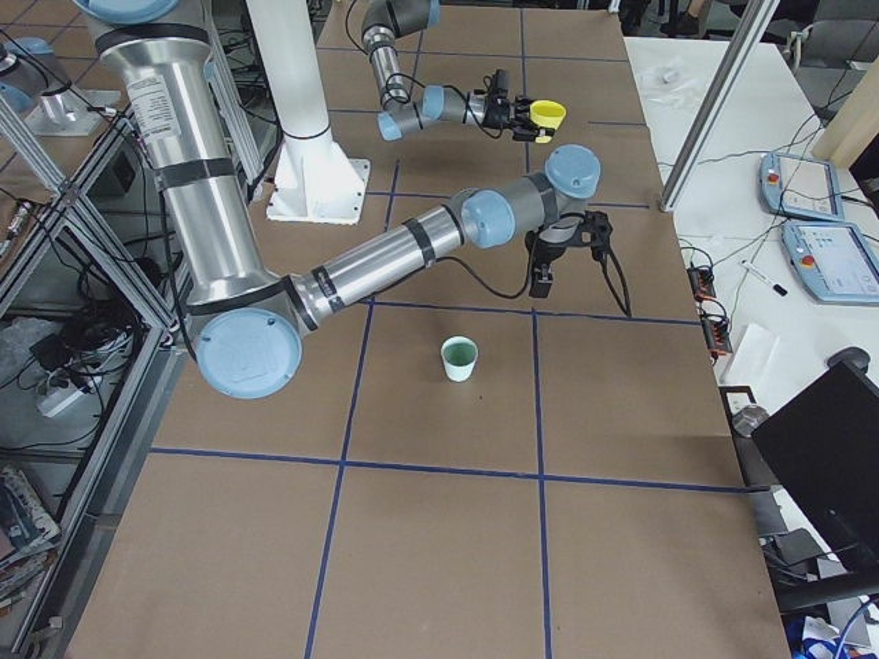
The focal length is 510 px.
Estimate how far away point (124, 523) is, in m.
0.954
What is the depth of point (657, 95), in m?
1.945
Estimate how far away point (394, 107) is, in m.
1.337
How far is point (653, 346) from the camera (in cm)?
118.4
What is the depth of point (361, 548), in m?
0.932
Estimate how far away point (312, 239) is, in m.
1.378
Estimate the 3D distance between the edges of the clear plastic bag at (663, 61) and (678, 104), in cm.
21.2
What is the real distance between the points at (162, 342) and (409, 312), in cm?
136.2
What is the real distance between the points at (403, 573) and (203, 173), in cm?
73.3
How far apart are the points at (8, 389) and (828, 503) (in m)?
2.533
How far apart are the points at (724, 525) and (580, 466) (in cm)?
27.7
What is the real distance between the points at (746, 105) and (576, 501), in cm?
177.2
